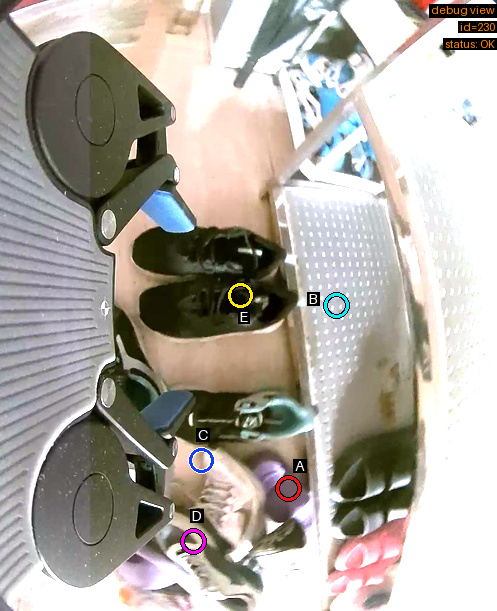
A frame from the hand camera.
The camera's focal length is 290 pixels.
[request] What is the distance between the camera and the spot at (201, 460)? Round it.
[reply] 18 inches
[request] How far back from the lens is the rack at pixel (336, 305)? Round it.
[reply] 20 inches
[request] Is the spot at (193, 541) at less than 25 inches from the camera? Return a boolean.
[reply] True
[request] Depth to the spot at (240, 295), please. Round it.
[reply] 16 inches
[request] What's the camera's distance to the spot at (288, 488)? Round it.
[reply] 17 inches
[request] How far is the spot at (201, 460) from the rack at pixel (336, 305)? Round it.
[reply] 15 inches
